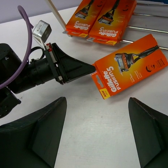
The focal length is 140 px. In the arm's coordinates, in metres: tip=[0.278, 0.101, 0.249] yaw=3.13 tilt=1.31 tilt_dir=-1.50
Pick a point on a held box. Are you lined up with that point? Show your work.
Held box: at (131, 66)
Going straight down, the gripper lands at: (125, 126)
Offset right in the image ≈ 0.032 m
Offset up in the image ≈ 0.144 m
Image right, in the arm's axes = (cos(yaw), sin(yaw)) = (cos(3.13), sin(3.13)) = (-1.000, 0.012)
Image up, in the arm's axes = (-sin(yaw), cos(yaw)) = (-0.012, -1.000)
Move = offset right × image right + offset up × image up = 0.032 × (-1.000, 0.012) + 0.144 × (-0.012, -1.000) = (-0.034, -0.144) m
New position = tip + move = (0.278, 0.101) + (-0.034, -0.144) = (0.244, -0.043) m
Length of the move = √((-0.034)² + (-0.144)²) = 0.148 m
Lined up (within 0.02 m)? 0.148 ≥ 0.02, so no
